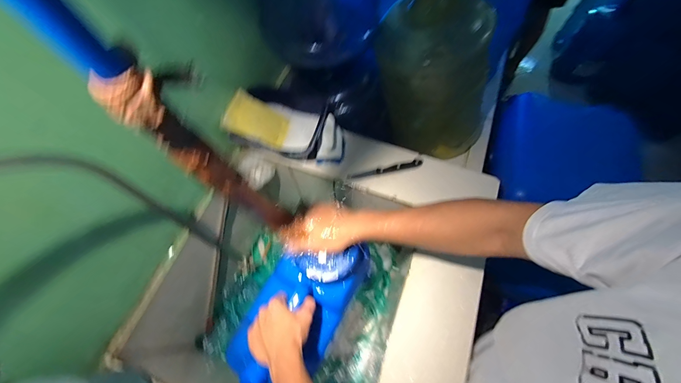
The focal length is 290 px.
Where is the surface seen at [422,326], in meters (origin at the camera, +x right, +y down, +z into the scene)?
(0.156, 0.256, 0.550)

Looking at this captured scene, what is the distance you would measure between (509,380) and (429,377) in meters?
0.210

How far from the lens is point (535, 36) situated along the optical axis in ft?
5.167

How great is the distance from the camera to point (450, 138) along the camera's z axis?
0.872 metres

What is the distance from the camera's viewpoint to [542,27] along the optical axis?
1.535 meters

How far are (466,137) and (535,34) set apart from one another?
1.184 meters

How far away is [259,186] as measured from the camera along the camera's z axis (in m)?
0.719

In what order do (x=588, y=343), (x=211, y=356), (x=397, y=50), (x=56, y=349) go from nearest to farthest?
(x=588, y=343) < (x=56, y=349) < (x=397, y=50) < (x=211, y=356)

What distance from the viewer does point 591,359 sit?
0.762 feet

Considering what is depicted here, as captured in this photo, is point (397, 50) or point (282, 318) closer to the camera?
point (282, 318)

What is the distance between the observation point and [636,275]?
0.222 meters

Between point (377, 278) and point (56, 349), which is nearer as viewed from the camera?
point (56, 349)

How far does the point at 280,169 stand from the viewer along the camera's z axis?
2.446 feet

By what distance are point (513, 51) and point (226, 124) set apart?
1771 millimetres

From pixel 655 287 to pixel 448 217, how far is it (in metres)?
0.219

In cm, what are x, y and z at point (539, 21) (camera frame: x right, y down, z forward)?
(102.6, -88.0, 149.6)

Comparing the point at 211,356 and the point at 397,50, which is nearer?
the point at 397,50

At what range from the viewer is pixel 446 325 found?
1.804 ft

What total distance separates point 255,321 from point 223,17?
578 millimetres

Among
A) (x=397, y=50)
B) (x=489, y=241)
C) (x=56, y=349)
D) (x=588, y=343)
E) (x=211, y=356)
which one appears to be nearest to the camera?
(x=588, y=343)

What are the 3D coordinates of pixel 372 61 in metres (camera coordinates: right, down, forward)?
(0.077, -0.311, 0.690)

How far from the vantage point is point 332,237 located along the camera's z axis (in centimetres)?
47.7

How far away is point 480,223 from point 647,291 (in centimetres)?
18.4
